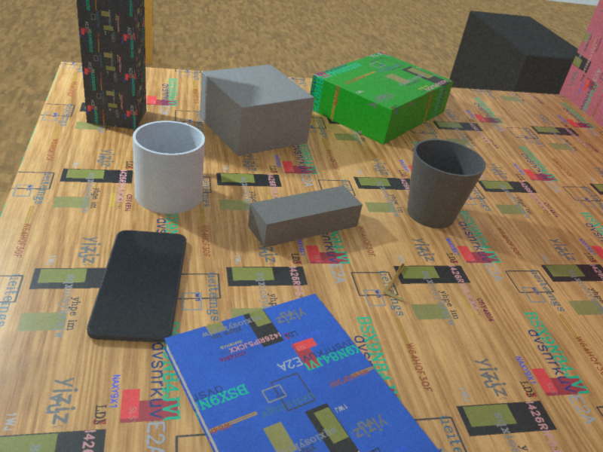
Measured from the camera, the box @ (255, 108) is 80.1 centimetres away.
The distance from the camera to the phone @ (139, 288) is 58.1 centimetres.
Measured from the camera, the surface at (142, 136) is 70.3 centimetres away.
